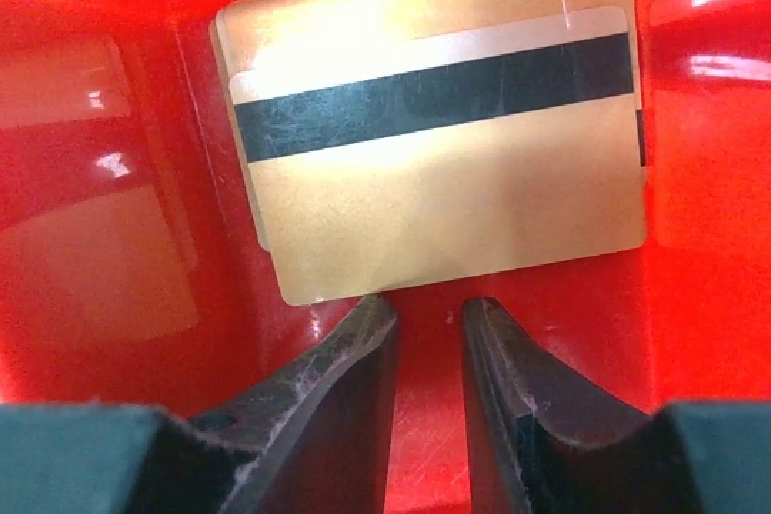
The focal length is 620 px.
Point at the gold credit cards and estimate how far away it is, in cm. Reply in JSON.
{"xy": [439, 194], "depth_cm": 13.7}
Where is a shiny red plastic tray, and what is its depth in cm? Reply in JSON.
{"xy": [768, 124], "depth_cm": 10.5}
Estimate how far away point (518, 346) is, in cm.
10.4
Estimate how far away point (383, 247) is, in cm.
14.0
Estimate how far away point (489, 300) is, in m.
0.136
